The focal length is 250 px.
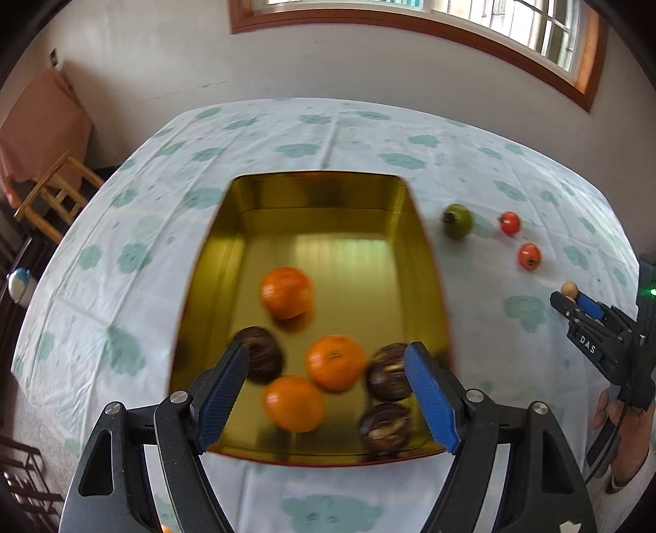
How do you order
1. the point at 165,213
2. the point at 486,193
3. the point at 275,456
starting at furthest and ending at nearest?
1. the point at 486,193
2. the point at 165,213
3. the point at 275,456

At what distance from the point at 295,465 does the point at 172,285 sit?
19.8cm

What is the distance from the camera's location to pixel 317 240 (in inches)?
9.62

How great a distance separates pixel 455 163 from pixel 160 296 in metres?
0.442

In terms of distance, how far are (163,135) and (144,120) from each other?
1.132 meters

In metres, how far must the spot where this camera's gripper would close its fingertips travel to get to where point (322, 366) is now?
0.031

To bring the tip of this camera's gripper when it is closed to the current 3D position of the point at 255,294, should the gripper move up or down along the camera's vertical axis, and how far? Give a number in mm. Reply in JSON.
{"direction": "up", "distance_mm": 21}

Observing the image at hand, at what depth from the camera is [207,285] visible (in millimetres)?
188

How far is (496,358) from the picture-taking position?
0.177 m

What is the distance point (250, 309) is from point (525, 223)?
14.50 inches

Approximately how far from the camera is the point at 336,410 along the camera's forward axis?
162mm

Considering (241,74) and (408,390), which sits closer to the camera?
(408,390)

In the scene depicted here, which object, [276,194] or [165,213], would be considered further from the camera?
[165,213]

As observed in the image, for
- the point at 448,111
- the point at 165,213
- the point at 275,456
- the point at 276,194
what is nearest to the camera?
the point at 275,456

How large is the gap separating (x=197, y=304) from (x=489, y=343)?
0.798 feet

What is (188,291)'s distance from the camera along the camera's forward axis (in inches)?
6.17

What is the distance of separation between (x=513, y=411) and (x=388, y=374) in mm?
97

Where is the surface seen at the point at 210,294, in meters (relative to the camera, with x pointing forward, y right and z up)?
(0.193, -0.095, -0.013)

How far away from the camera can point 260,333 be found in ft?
0.554

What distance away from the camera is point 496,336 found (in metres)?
0.188

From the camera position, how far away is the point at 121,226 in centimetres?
26.7

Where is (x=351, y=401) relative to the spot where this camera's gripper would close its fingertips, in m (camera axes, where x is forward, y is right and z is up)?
(0.035, 0.018, -0.053)

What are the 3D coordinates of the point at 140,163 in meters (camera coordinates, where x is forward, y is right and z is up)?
(0.363, -0.370, 0.228)

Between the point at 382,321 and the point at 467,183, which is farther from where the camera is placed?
the point at 467,183

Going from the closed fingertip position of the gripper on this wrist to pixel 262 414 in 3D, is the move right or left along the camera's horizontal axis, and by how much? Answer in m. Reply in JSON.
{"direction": "left", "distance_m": 0.046}

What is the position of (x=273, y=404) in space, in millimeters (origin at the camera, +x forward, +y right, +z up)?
(138, -32, -76)

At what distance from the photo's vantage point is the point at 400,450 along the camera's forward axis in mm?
144
